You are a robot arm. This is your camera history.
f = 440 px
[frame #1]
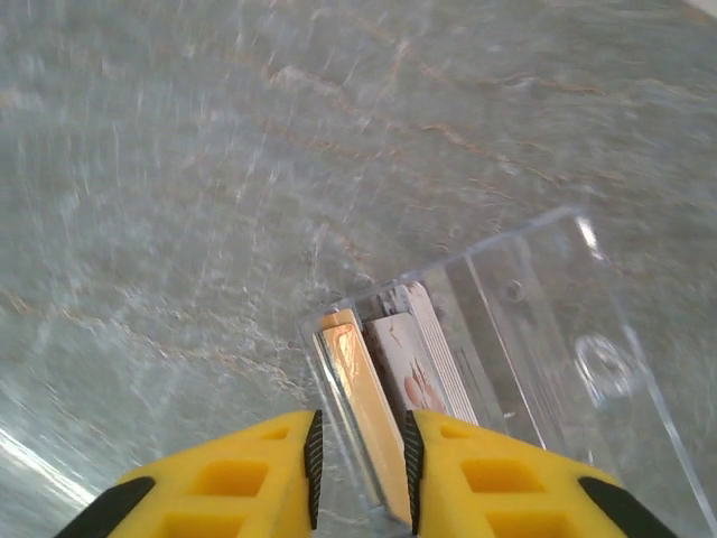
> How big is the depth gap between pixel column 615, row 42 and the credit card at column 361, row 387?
Roughly 5 cm.
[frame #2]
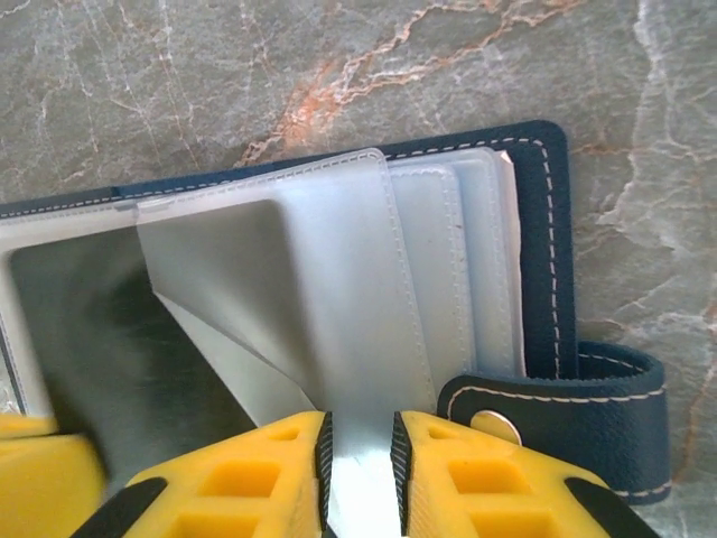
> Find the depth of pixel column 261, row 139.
The camera is 10 cm from pixel column 261, row 139.
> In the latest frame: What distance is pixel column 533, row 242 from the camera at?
It's 8 cm away.
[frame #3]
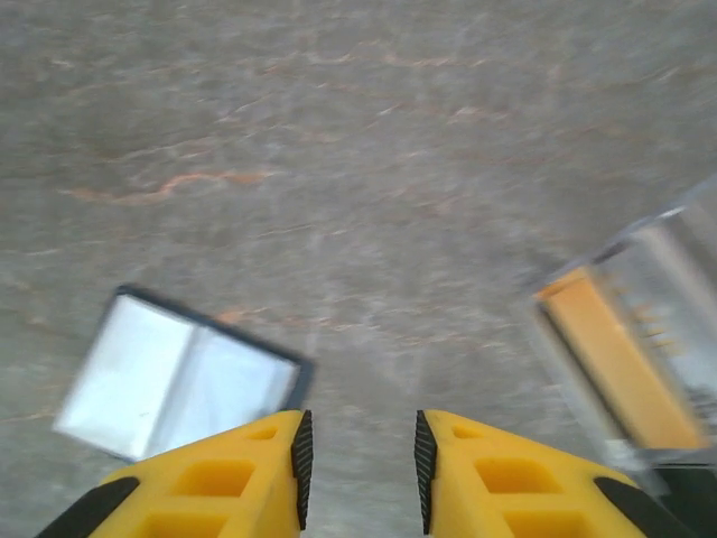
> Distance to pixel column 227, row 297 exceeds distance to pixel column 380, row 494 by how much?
Approximately 4 cm.
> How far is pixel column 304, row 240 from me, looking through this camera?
30 cm from the camera.
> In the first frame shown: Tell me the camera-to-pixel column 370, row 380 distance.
About 17 cm from the camera.
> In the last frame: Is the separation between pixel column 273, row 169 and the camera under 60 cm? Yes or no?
yes
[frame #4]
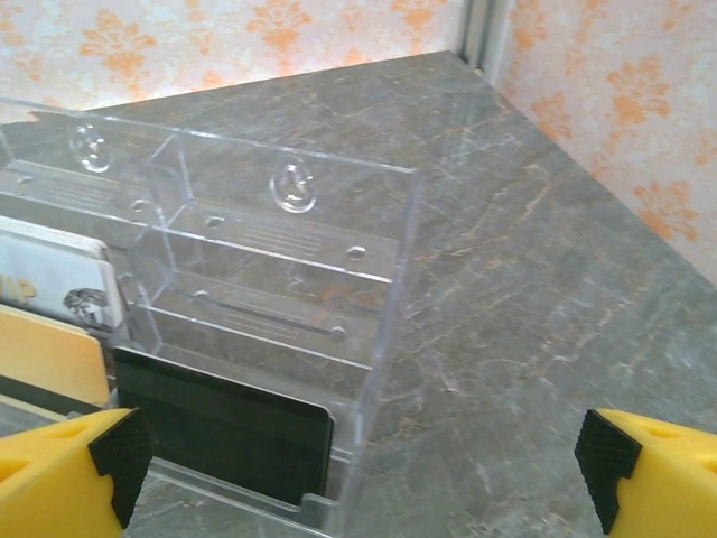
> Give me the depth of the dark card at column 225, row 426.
It's 16 cm away.
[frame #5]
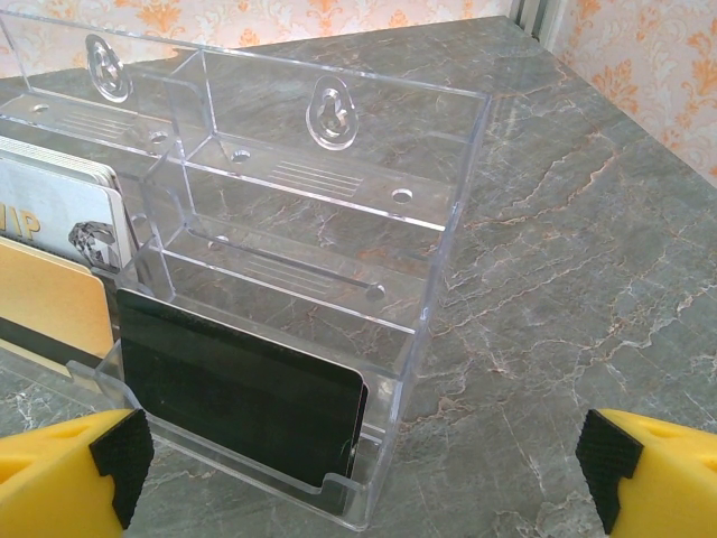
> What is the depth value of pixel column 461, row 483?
Pixel column 461, row 483 sits about 15 cm away.
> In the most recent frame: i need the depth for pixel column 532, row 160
27 cm from the camera.
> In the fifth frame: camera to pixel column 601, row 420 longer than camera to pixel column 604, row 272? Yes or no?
no
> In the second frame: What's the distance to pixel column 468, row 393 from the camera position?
It's 8 cm away.
